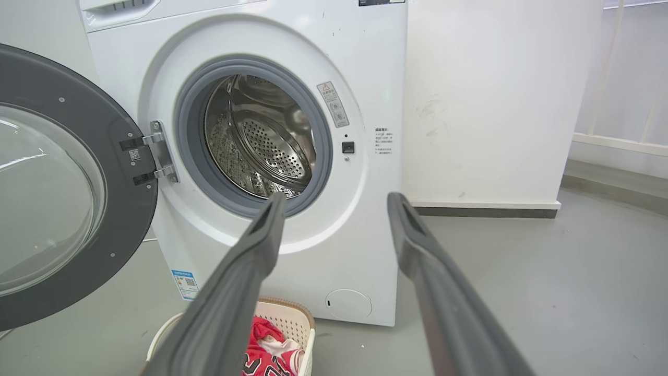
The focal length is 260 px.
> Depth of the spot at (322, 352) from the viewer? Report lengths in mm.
611 mm.
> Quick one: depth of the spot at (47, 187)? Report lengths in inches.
I'd estimate 16.1 in.
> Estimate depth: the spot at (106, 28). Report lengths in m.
Maybe 0.459 m.
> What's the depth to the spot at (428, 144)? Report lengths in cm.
That's 101.3 cm.
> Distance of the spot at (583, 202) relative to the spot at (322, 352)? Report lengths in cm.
131.1 cm or so.
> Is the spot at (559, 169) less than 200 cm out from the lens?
yes
